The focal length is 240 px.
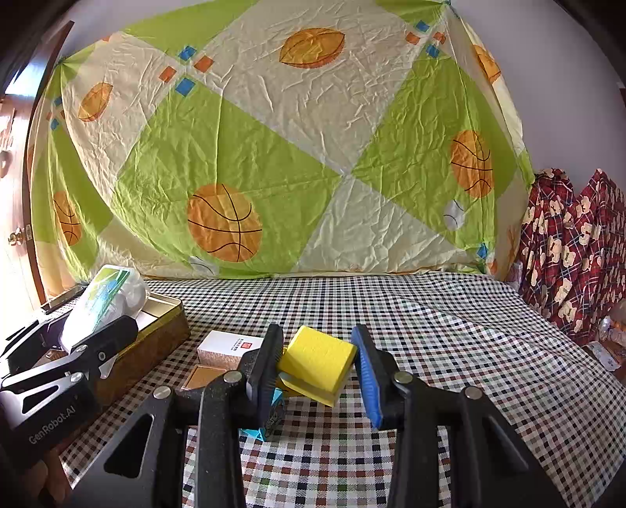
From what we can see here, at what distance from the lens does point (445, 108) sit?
0.382 metres

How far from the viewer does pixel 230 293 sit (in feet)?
1.405

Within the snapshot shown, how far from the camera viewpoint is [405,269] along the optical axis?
484 millimetres

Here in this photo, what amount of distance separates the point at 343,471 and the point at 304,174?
0.432 m

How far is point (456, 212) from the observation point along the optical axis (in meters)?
0.450

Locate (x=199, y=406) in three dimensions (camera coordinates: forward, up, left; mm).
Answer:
(62, -45, 38)

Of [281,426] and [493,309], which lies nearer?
[281,426]

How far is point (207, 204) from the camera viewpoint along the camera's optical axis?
16.39 inches

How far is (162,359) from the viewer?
24.0cm

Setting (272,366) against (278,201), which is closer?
(272,366)

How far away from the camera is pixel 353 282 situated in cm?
46.4

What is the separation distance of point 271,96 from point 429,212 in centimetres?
39.0

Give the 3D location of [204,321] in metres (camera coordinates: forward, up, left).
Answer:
(0.337, -0.081, 0.171)

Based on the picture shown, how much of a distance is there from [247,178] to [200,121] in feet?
0.529

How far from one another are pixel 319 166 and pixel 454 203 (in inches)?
11.71

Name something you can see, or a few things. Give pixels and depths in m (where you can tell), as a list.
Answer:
- checked tablecloth (430, 332): 0.296 m
- basketball-print bedsheet (274, 164): 0.405 m
- checkered tablecloth (450, 352): 0.250 m
- wooden door (16, 203)

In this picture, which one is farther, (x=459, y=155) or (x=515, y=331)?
(x=459, y=155)

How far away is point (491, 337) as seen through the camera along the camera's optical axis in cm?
26.0
